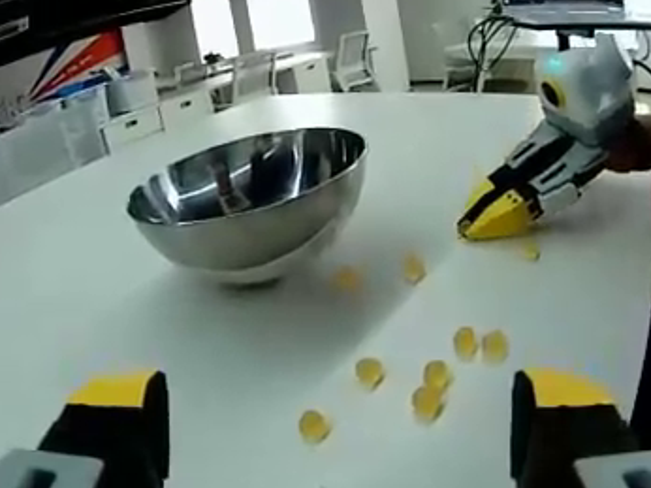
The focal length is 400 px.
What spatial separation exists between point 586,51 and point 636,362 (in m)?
0.226

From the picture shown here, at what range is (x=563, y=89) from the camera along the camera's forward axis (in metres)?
0.247

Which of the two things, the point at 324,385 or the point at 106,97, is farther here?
the point at 106,97

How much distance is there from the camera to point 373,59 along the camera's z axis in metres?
4.009

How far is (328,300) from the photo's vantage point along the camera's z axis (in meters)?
0.290

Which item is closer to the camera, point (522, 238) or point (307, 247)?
point (307, 247)

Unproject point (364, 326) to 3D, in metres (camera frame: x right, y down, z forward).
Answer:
(0.025, 0.055, 0.257)

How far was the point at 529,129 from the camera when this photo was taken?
528 millimetres

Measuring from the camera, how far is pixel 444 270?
29.0 centimetres

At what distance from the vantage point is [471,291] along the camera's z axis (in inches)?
10.35

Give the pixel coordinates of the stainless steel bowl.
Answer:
[249,200]

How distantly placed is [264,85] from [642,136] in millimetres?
2731

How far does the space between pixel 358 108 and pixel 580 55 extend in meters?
0.650

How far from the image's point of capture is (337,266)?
1.067ft

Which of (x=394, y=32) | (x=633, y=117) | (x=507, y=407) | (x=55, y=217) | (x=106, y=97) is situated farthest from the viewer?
(x=394, y=32)

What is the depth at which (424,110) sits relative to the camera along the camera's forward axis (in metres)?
0.737

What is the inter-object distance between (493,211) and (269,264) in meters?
0.180

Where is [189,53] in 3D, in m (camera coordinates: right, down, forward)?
(-2.344, -3.111, 5.851)
